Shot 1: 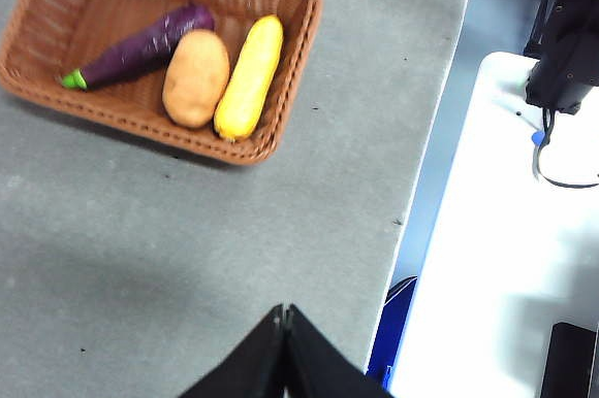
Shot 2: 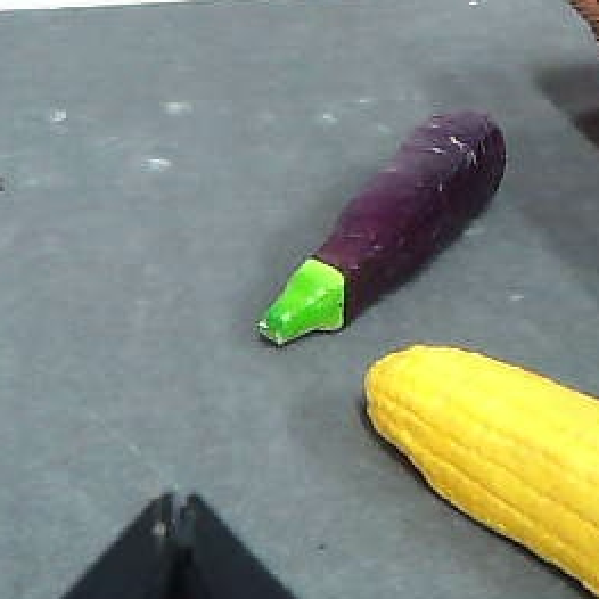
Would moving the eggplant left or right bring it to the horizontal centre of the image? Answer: Left.
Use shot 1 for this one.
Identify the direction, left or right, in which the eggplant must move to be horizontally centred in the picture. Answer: Right.
